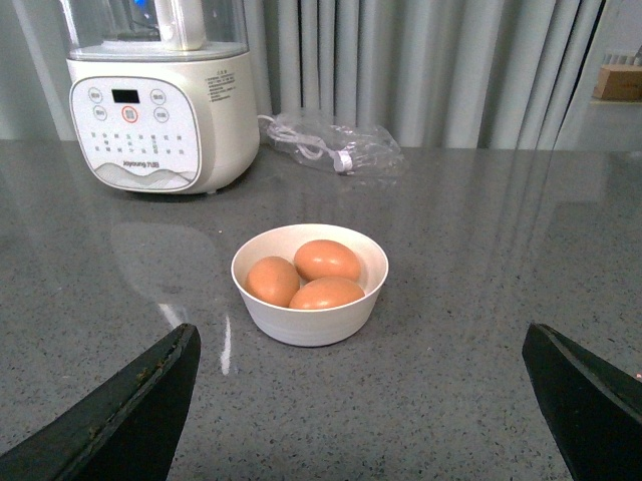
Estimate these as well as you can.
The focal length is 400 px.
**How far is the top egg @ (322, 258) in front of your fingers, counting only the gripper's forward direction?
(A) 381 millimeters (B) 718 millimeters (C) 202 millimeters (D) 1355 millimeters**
C

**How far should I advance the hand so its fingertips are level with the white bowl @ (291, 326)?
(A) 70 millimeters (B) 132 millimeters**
B

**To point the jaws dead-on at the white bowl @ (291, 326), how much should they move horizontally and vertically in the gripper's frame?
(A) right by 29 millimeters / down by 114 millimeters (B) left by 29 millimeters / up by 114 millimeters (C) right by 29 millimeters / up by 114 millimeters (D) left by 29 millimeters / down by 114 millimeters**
D

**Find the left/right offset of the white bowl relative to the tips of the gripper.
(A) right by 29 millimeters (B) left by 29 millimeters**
B

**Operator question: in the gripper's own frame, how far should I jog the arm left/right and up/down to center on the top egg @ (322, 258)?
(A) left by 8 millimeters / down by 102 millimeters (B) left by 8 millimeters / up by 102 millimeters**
A

